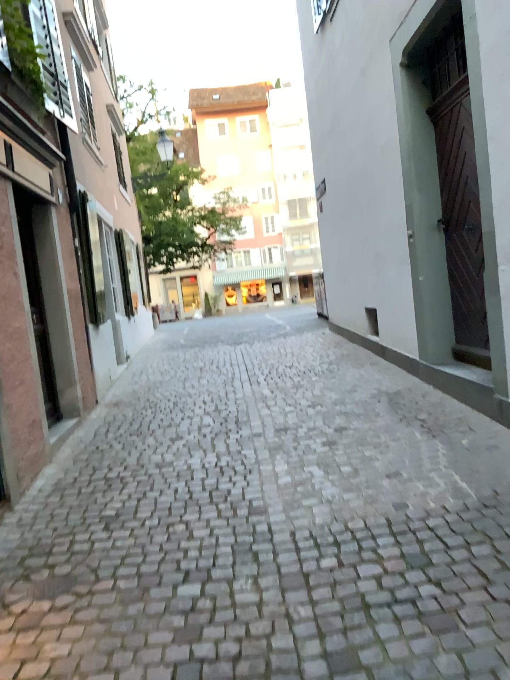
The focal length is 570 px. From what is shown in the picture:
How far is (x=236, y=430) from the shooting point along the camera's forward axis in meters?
4.66

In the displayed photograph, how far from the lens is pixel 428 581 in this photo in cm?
221

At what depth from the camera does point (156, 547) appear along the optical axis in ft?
9.00

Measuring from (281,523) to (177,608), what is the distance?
0.79m

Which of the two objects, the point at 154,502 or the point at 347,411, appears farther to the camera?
the point at 347,411

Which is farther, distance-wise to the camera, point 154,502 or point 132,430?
point 132,430

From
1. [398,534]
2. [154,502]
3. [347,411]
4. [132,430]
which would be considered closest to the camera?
[398,534]

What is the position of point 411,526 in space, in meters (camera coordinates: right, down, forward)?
(0.74, 0.90, 2.66)

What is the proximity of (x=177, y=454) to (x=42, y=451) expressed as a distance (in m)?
0.95

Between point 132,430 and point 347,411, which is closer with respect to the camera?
point 347,411

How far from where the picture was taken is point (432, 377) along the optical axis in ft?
16.2

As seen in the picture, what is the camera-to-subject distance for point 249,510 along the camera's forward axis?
3.07 m

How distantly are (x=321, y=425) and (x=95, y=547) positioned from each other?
2.12 meters

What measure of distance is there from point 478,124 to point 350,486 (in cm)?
237

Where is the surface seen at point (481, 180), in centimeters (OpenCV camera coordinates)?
(143, -96, 358)

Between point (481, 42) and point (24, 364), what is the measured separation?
3.55 m

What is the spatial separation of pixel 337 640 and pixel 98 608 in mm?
957

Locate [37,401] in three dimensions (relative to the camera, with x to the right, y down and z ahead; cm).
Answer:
(-155, 49, 407)

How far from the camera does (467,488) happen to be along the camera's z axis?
2947 mm

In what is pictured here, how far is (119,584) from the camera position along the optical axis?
2430 mm

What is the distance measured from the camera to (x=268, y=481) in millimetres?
3455

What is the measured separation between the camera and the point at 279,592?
89.7 inches

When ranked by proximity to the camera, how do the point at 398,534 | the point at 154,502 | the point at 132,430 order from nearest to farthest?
the point at 398,534
the point at 154,502
the point at 132,430
